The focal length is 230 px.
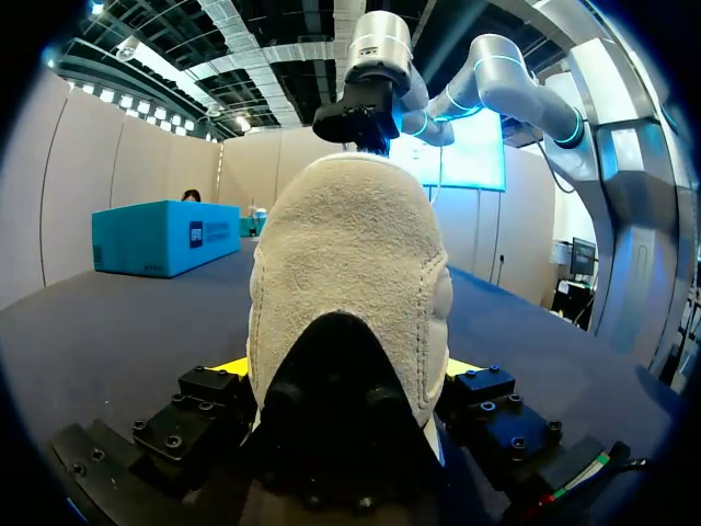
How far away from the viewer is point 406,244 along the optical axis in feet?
0.183

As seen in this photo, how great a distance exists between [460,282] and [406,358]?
0.443 m

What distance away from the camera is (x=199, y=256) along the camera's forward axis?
43.6cm

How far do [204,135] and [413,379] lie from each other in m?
6.862

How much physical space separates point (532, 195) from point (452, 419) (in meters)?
2.833

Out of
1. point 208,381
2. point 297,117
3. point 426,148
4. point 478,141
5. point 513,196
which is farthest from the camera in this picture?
point 297,117

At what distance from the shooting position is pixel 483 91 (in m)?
0.284

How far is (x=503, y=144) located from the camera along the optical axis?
1172mm

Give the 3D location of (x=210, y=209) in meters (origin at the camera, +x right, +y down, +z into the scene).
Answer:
(-0.328, -0.140, 0.471)

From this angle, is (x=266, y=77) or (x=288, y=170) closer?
(x=288, y=170)

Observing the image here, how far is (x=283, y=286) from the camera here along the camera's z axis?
2.21 inches

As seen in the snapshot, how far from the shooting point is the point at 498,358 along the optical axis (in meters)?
0.164

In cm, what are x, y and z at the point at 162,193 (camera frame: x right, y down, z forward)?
(-192.0, -77.6, 173.0)

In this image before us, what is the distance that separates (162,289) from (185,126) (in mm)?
6416

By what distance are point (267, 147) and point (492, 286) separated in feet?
8.380

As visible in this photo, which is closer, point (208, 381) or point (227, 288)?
point (208, 381)

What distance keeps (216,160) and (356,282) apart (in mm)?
3094

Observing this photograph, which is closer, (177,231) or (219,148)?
(177,231)

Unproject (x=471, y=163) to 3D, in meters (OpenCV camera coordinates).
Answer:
(0.864, -0.734, 1.343)

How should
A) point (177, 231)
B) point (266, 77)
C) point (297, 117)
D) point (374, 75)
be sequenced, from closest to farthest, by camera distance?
1. point (374, 75)
2. point (177, 231)
3. point (266, 77)
4. point (297, 117)

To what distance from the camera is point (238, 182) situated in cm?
233.2

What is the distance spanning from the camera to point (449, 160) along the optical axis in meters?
1.436

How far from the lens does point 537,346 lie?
0.174 metres
